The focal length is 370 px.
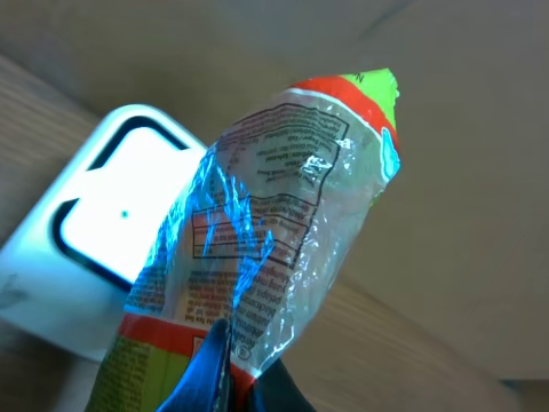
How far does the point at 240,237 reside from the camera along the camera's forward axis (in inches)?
3.90

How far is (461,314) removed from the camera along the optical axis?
0.48 m

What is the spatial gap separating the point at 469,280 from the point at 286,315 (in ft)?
1.32

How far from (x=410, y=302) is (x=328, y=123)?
0.43 meters

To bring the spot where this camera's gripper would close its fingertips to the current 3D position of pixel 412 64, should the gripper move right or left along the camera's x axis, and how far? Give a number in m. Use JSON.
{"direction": "right", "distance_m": 0.093}

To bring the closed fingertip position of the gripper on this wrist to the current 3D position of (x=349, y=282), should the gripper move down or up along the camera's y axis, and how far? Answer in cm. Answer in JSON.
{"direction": "down", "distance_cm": 5.1}

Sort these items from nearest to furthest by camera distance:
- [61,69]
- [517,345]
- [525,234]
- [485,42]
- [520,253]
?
[485,42] < [61,69] < [525,234] < [520,253] < [517,345]

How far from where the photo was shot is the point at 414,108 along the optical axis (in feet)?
0.85

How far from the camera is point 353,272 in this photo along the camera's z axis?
43.0cm

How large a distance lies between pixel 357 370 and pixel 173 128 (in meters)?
0.31

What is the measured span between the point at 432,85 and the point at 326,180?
18.9 cm

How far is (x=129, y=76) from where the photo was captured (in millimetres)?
254

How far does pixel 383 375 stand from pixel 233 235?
0.37 m

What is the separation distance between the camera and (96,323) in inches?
6.92

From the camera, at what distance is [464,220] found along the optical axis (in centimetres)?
34.6

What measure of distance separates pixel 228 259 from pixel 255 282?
1.5 centimetres

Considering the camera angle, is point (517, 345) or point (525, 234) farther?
point (517, 345)

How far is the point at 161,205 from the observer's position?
19.1cm

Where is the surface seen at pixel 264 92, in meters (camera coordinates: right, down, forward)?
(-0.007, -0.079, 0.259)

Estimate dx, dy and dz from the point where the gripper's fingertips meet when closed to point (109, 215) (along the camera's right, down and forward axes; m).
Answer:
(-0.071, -0.030, 0.080)

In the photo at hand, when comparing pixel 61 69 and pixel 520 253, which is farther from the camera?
pixel 520 253

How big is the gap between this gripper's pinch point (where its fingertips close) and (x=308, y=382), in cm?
26.2

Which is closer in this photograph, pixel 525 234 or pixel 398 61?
pixel 398 61

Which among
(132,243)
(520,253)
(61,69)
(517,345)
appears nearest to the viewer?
(132,243)

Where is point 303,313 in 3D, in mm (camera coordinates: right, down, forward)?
(6, 24, 83)

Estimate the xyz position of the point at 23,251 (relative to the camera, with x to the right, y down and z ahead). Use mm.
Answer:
(-110, 20, 152)

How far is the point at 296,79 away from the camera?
249 mm
